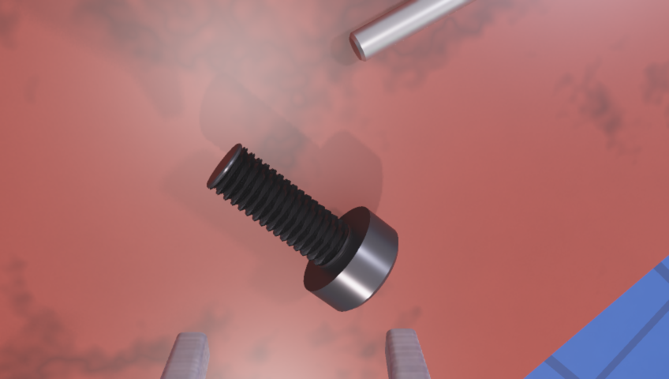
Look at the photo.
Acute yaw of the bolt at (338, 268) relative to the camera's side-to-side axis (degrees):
40
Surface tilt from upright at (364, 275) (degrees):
86
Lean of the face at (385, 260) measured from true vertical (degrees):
60
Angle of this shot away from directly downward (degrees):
18
